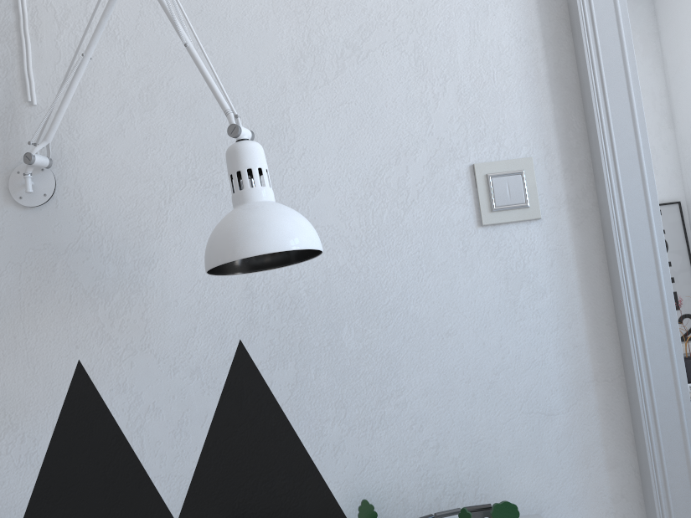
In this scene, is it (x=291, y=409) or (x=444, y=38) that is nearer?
(x=291, y=409)

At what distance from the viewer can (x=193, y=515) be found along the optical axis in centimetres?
143

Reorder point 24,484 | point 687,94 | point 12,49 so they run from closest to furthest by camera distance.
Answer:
point 24,484 < point 12,49 < point 687,94

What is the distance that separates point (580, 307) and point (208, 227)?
2.51ft

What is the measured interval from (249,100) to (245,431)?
670mm

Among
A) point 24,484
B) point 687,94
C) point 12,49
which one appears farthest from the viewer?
point 687,94

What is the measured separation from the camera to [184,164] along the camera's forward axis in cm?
151

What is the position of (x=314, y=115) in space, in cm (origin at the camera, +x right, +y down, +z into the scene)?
(-6, -29, 153)

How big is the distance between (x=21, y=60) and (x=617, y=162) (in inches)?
48.1

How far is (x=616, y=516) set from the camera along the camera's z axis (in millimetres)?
1457

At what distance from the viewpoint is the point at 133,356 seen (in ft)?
4.79

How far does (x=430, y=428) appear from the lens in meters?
1.46

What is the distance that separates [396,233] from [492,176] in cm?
23

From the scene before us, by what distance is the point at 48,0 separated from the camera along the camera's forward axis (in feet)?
5.05

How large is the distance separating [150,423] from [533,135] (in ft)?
3.18

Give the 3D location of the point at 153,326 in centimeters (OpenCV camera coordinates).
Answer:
(-38, 14, 147)

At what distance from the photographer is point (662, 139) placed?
4494 millimetres

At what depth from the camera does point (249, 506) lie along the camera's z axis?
1435mm

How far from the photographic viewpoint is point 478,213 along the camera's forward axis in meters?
1.52

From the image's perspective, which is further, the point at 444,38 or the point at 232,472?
the point at 444,38

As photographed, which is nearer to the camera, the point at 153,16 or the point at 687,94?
the point at 153,16

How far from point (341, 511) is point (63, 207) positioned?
82cm

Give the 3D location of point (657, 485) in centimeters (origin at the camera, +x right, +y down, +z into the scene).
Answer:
(60, 44, 142)
